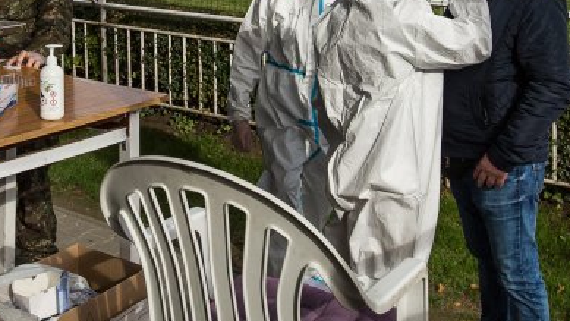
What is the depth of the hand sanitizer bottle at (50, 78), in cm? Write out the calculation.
Edge pixels: (52, 44), (52, 120)
True span ~ 26.8 cm
Span in the image = 120 - 44 = 76 px
Focal length ~ 780 px
Depth = focal length * true span / span in the image = 780 * 26.8 / 76 = 275.1 cm
